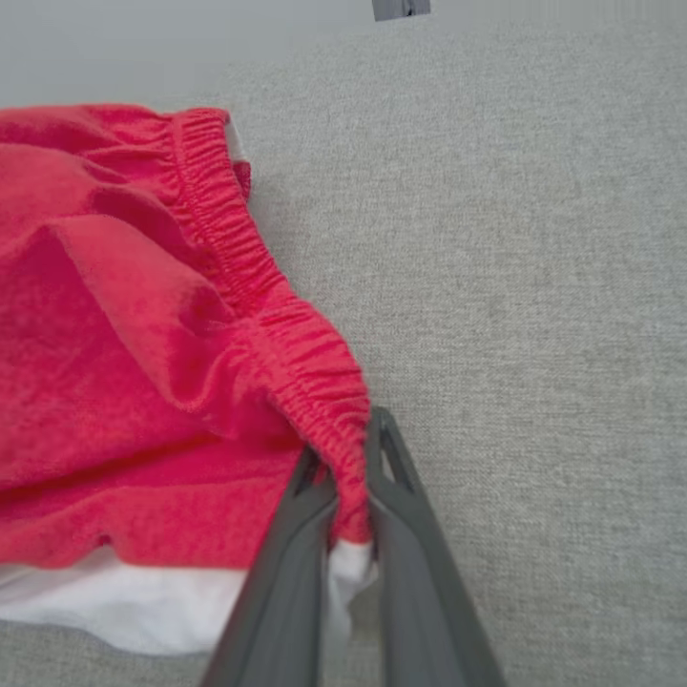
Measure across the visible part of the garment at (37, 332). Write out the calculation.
Physical size ≈ 12.6 cm
Edges: (19, 109), (57, 568)
Apparent size = √((57 − 19)² + (568 − 109)²) = 461 px
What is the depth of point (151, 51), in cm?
57.8
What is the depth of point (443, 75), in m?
0.232
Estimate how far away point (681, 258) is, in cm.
13.6
